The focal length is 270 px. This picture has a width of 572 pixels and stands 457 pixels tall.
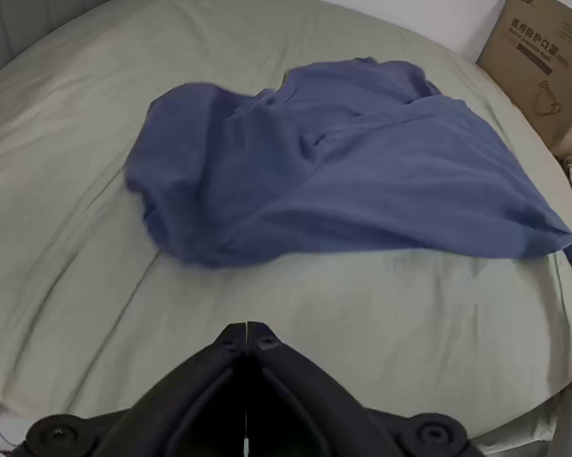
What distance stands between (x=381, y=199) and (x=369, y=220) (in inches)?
1.29

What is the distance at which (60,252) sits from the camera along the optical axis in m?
0.149

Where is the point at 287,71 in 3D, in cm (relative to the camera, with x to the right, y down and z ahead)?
(0.8, -22.3, 34.8)

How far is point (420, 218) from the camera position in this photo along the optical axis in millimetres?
244

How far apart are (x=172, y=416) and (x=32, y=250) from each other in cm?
18.4

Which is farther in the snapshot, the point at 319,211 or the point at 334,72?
the point at 334,72

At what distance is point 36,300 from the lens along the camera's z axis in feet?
0.414

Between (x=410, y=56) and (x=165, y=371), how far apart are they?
2.571 feet

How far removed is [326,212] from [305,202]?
1.8cm

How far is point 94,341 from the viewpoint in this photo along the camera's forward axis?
128 mm

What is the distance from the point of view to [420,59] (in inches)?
22.93

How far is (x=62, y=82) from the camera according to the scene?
253 millimetres

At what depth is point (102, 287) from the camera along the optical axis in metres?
0.147

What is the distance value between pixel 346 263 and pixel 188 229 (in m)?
0.119

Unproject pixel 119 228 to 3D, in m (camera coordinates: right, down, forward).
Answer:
(-0.120, 0.002, 0.173)

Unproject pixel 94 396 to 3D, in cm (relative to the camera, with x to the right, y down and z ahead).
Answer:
(-10.7, 10.3, 11.4)

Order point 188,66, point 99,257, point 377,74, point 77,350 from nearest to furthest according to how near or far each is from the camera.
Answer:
point 77,350
point 99,257
point 188,66
point 377,74

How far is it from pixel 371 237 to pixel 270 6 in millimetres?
708

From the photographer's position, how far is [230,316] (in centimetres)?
16.4

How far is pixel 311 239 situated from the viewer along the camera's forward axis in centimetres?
20.8

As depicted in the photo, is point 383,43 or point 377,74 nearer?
point 377,74

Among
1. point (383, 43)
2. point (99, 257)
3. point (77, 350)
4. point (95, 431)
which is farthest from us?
point (383, 43)

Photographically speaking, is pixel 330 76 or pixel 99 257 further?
pixel 330 76
